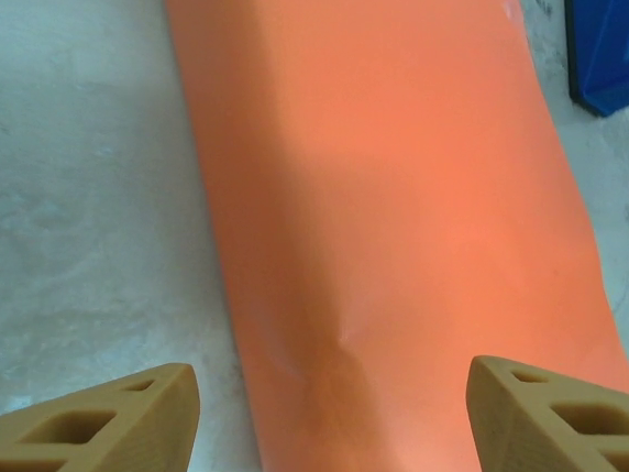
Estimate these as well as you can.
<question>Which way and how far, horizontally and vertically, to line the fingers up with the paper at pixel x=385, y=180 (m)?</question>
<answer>0.018 m right and 0.024 m up.</answer>
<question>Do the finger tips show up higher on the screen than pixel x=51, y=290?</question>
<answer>No.</answer>
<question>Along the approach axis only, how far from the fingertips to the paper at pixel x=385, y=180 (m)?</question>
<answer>Approximately 0.059 m.</answer>
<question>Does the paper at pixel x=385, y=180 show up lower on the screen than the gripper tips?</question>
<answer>No.</answer>
